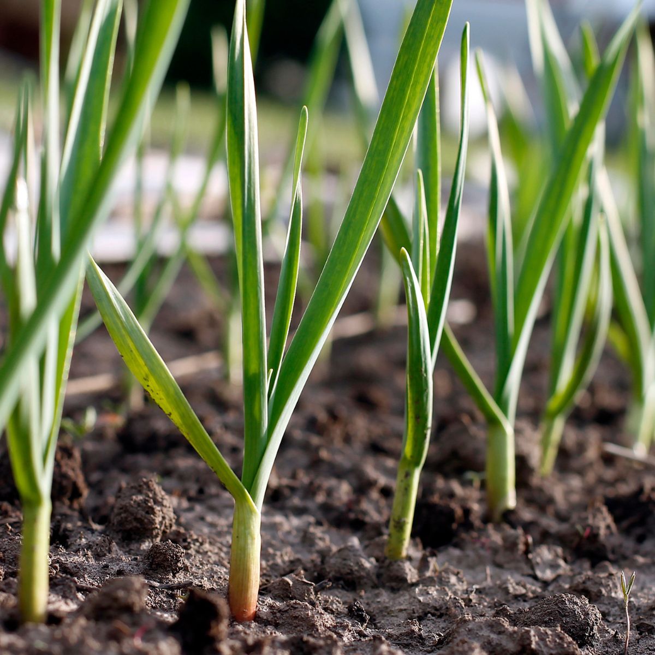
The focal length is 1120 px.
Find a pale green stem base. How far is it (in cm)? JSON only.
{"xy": [34, 563], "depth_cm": 40.9}
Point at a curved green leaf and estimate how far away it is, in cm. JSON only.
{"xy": [451, 214], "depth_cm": 49.6}
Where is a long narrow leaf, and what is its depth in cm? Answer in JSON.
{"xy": [560, 203], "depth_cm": 55.1}
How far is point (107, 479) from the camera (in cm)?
60.7
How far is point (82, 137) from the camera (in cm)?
44.3
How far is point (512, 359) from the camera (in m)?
0.553
